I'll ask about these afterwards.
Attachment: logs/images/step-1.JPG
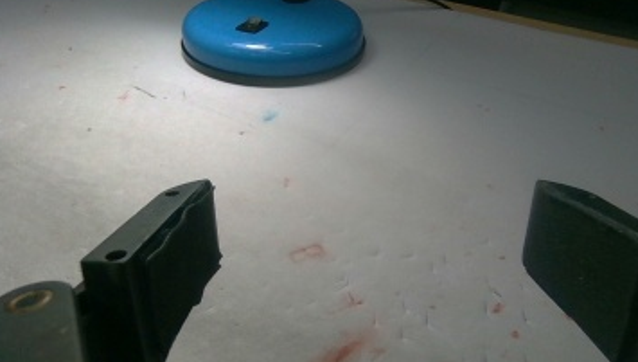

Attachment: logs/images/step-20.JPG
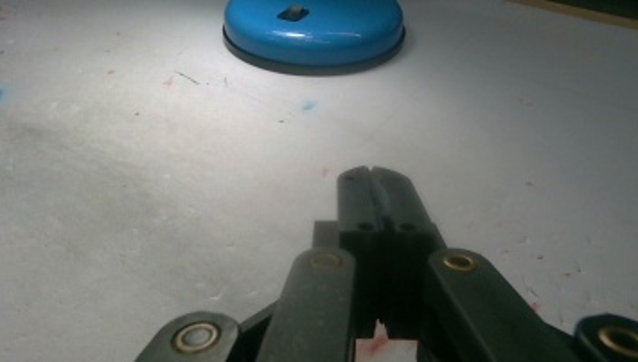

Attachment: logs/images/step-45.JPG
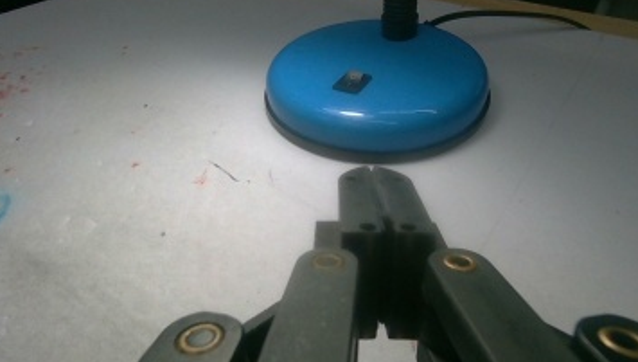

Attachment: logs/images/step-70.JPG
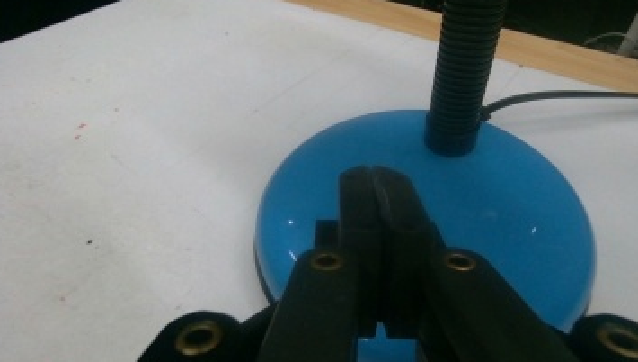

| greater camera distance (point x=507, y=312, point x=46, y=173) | Point x=46, y=173. |
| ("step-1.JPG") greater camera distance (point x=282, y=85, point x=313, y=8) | Point x=313, y=8. |
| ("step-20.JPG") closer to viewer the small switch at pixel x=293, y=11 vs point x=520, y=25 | The small switch at pixel x=293, y=11. |
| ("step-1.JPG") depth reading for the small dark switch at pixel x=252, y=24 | 27.8 centimetres. |
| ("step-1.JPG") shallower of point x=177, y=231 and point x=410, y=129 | Point x=177, y=231. |
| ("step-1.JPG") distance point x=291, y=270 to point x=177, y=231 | 8.2 centimetres. |
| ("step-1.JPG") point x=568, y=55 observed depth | 32.7 centimetres. |
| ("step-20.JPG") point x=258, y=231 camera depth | 16.9 centimetres. |
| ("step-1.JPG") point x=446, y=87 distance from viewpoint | 27.5 centimetres. |
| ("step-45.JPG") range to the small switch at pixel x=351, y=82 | 22.1 centimetres. |
